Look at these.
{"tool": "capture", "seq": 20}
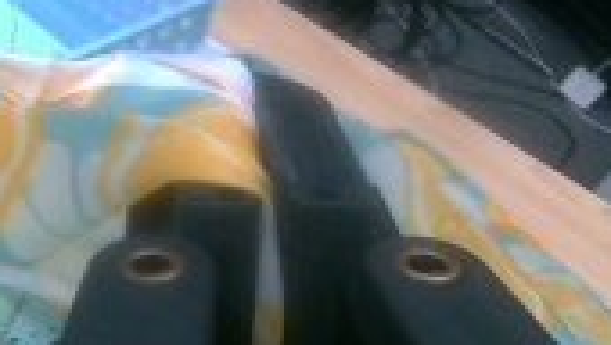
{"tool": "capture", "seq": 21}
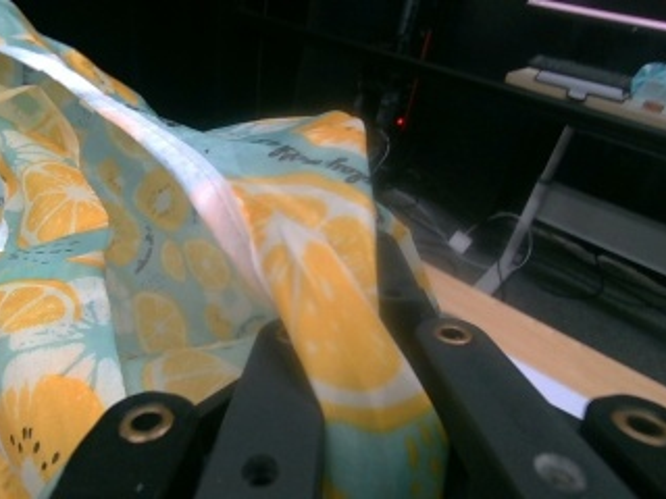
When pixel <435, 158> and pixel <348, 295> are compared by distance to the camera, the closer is pixel <348, 295>.
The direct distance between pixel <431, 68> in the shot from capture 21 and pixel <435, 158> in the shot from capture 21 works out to 3.2 feet.
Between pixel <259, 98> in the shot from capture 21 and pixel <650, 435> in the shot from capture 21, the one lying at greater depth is pixel <259, 98> in the shot from capture 21.
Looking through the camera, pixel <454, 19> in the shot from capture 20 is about 6.3 feet away.
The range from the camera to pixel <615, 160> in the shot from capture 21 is 4.8 feet.
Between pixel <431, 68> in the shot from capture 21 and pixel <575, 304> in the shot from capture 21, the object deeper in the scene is pixel <575, 304> in the shot from capture 21.
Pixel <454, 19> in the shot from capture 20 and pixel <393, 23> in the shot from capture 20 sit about 0.5 feet from each other.
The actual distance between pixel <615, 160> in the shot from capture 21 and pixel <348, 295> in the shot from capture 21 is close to 5.5 feet.
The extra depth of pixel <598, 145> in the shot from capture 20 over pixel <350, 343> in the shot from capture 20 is 5.2 feet.
